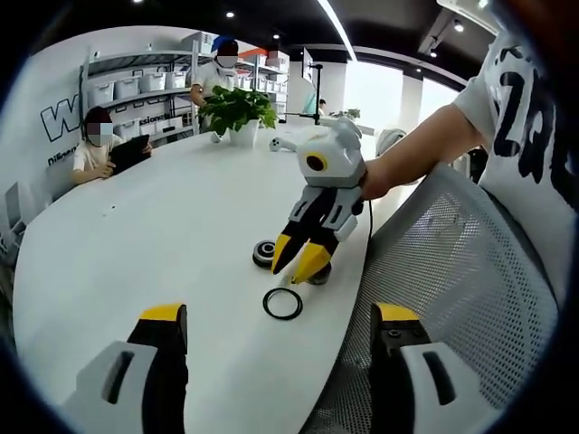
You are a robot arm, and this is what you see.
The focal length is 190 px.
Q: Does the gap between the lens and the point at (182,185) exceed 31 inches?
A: nope
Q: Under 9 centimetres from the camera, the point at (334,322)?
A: nope
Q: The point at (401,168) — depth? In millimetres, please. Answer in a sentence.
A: The depth of the point at (401,168) is 249 millimetres.
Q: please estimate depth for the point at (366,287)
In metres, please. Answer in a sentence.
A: The point at (366,287) sits 0.261 metres from the camera.
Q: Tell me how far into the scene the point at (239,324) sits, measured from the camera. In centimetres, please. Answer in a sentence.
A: The point at (239,324) is at a depth of 19.0 centimetres.
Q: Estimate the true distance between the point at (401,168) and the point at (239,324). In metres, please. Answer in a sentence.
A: The Euclidean distance from the point at (401,168) to the point at (239,324) measures 0.308 metres.
